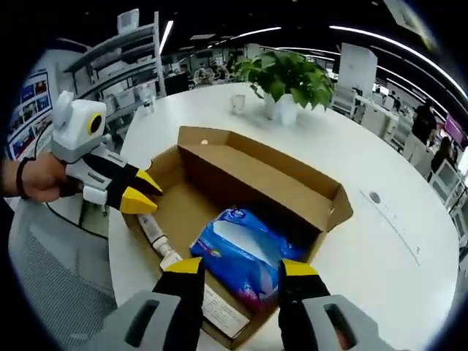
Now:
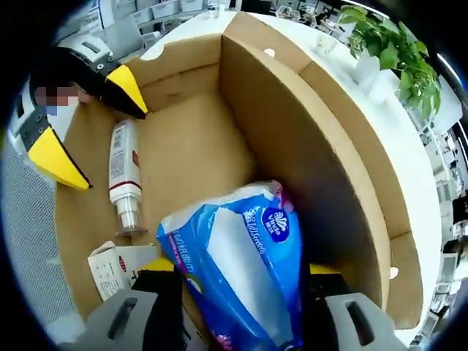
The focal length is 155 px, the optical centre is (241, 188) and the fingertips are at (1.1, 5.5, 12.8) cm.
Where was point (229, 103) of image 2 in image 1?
[196, 182]
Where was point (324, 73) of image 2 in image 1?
[240, 136]
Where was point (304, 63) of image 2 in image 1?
[226, 135]
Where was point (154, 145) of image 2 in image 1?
[164, 217]
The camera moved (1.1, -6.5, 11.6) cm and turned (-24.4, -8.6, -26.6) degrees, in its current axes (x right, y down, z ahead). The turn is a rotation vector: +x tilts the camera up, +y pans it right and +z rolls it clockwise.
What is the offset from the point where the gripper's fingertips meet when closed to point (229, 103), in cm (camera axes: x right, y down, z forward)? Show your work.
In image 1: (196, 182)
Lens distortion: large, but it has little effect on this depth
With the camera's turn undone = (196, 182) rotated by (24.4, 8.6, 26.6) degrees = (240, 97)
Shift in x = 240 - 229 = 11 px
Pixels from centre = 240 - 241 = -1 px
Depth = (focal length * move right - pixels from centre * move ahead) / shift = (155 * 1.1 - (-1) * 11.6) / 11 = (170.5 - (-11.6)) / 11 = 182.1 / 11 = 16.6 cm
Right of the camera ≈ -1.4 cm
Down from the camera ≈ -10.2 cm
From the fingertips = (right, down, depth) - fingertips = (-1.4, -10.2, 16.6) - (1.1, 5.5, 12.8) = (-2.5, -15.7, 3.8) cm
Between the fingers? no
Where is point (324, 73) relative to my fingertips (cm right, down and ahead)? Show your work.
In image 1: (240, 136)
Lens distortion: too large to triangulate
Estimated depth ≈ 16.0 cm
Right of the camera ≈ 12.6 cm
Down from the camera ≈ -17.3 cm
From the fingertips = (right, down, depth) - fingertips = (12.6, -17.3, 16.0) - (1.1, 5.5, 12.8) = (11.5, -22.8, 3.2) cm
Between the fingers? no
